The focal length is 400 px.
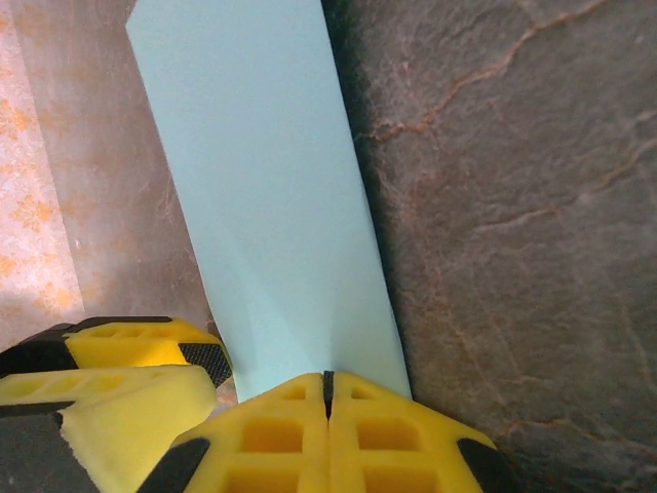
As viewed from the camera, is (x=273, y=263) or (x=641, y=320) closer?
(x=641, y=320)

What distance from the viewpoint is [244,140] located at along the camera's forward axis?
4.42 inches

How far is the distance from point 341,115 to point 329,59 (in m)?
0.01

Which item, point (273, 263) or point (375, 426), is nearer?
point (375, 426)

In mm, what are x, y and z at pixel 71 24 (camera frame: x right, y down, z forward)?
(-169, -141, 257)

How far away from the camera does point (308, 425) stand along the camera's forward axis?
6.9cm

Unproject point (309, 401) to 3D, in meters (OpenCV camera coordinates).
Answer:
(-0.004, 0.030, 0.076)

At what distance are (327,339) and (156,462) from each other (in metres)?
0.06

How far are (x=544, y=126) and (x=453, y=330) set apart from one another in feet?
0.11

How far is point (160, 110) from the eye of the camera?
0.16 meters

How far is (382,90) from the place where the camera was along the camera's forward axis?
2.69 inches

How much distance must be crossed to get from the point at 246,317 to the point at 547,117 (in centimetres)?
10.8

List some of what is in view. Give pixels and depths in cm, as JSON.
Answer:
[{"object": "paper", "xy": [267, 175], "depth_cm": 10.6}]

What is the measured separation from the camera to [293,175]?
96mm

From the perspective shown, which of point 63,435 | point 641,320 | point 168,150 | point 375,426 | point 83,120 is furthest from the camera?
point 83,120

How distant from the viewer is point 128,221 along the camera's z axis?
0.784 feet

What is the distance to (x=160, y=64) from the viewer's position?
145 mm

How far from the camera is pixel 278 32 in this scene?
3.41 inches
